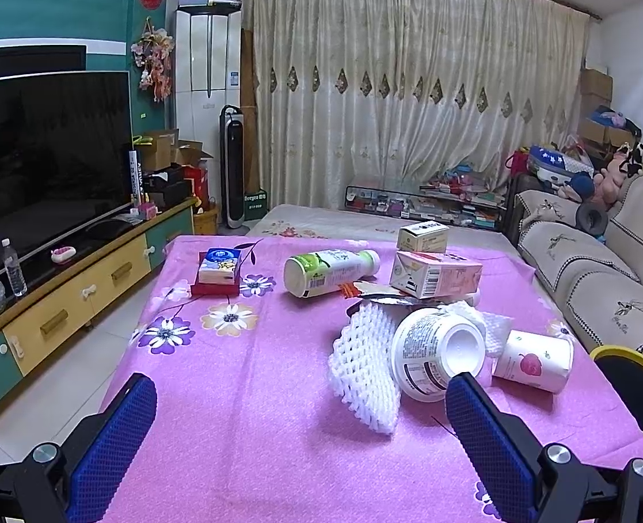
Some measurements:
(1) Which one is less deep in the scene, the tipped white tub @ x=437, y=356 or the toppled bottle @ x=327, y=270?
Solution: The tipped white tub.
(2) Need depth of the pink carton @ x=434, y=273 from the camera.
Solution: 35.6cm.
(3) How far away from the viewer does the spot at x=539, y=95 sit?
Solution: 229.0cm.
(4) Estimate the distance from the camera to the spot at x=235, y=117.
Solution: 229.6cm.
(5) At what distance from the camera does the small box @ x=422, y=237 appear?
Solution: 40.4cm.
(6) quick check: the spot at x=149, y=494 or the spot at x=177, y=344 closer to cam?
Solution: The spot at x=149, y=494.
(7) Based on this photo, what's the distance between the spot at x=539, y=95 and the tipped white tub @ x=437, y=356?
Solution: 302.4cm.
